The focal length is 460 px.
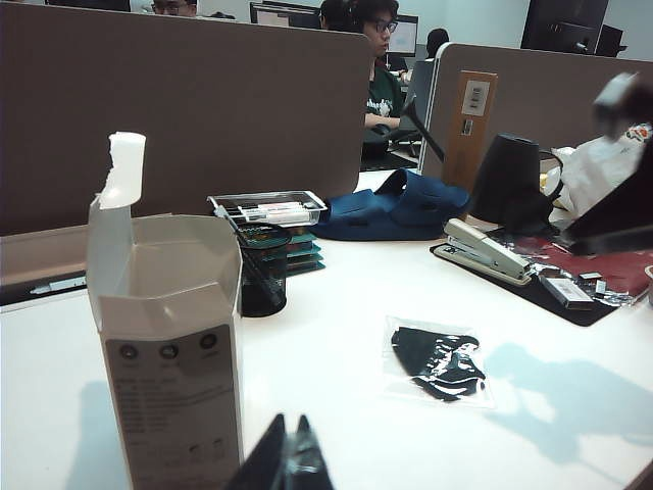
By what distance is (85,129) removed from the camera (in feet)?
2.174

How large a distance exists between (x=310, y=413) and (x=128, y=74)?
1.769 feet

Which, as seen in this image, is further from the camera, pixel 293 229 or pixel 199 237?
pixel 293 229

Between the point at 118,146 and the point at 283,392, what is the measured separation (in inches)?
11.19

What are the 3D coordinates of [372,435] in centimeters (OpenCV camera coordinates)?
(3.5, 17.4, 42.7)

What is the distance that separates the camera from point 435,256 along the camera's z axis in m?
0.806

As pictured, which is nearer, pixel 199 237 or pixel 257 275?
pixel 199 237

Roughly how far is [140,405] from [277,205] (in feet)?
1.664

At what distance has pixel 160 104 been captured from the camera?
0.709 meters

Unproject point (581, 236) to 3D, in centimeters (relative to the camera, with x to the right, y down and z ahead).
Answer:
(18.6, -0.8, 35.2)

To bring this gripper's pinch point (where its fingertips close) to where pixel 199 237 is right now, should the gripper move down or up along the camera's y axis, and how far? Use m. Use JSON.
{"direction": "up", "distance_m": 0.045}

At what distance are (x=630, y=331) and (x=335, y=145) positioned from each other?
59.4cm

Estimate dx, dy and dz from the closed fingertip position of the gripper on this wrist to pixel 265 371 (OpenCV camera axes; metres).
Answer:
(-0.065, 0.096, 0.403)

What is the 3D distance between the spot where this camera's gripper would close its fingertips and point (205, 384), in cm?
22.4

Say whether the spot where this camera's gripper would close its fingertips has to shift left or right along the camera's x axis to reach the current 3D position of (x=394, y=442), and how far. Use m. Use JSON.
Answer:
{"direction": "right", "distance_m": 0.063}

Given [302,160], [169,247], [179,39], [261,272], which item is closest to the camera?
[169,247]

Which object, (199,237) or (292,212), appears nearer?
(199,237)

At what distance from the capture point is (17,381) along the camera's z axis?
456mm

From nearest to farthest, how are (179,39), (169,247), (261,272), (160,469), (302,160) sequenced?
1. (160,469)
2. (169,247)
3. (261,272)
4. (179,39)
5. (302,160)

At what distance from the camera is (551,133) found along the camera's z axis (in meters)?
1.364

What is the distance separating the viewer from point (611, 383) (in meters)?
0.523

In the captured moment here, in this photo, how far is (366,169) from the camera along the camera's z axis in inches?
51.55

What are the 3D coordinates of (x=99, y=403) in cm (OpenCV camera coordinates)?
(-22.2, 14.8, 43.8)

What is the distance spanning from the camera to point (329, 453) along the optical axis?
1.330 ft

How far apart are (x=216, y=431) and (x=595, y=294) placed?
24.00 inches

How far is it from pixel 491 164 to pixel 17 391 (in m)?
0.881

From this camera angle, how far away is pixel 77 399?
440mm
